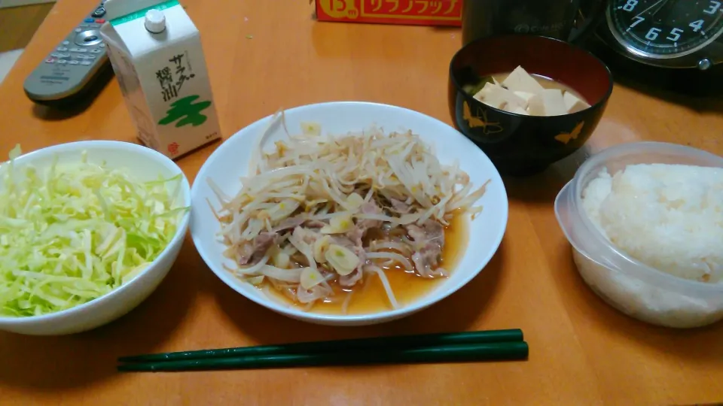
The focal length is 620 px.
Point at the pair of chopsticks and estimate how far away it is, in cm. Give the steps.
Position in the image: (343, 352)
Endpoints: (120, 365), (527, 346)
Span in the image = sqrt((527 - 120)^2 + (365 - 346)^2) = 407 px
True span ≈ 22.2 cm
Depth = focal length * true span / span in the image = 620 * 22.2 / 407 = 33.8 cm
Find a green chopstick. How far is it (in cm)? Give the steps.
Position in the image: (347, 356)
Endpoints: (118, 368), (528, 350)
Span in the image = sqrt((528 - 118)^2 + (368 - 350)^2) = 410 px
True span ≈ 22.3 cm
Depth = focal length * true span / span in the image = 620 * 22.3 / 410 = 33.7 cm
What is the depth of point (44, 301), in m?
0.325
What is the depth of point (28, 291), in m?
0.322
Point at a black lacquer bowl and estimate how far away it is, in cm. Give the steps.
Position in the image: (524, 130)
Endpoints: (449, 103), (608, 97)
Span in the image = sqrt((608 - 449)^2 + (103 - 97)^2) = 159 px
True span ≈ 10.9 cm
Depth = focal length * true span / span in the image = 620 * 10.9 / 159 = 42.5 cm
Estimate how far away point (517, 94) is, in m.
0.423
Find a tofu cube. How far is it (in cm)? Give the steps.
Position in the image: (502, 98)
Endpoints: (483, 95), (526, 103)
Span in the image = sqrt((526 - 483)^2 + (103 - 95)^2) = 44 px
True span ≈ 2.9 cm
Depth = focal length * true span / span in the image = 620 * 2.9 / 44 = 40.9 cm
